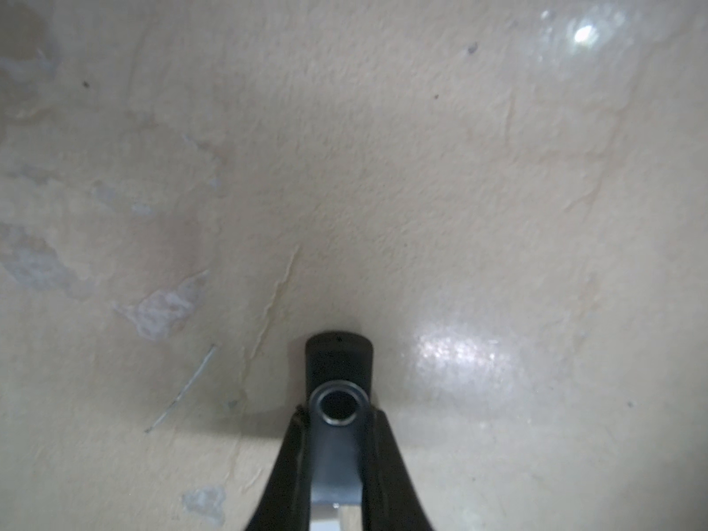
Looking at this photo, what's the depth of the surface at <597, 308>? Answer in mm. Roughly is fine. 87
Depth estimate for the surface at <579, 364>, please. Answer in mm. Roughly is fine. 92
Estimate how far the surface at <597, 308> lies from the surface at <447, 129> in the physical scene. Answer in mm. Roughly is fine. 65
How far off is the surface at <170, 170> from whoever took this picture? Answer in mm. Roughly is fine. 74
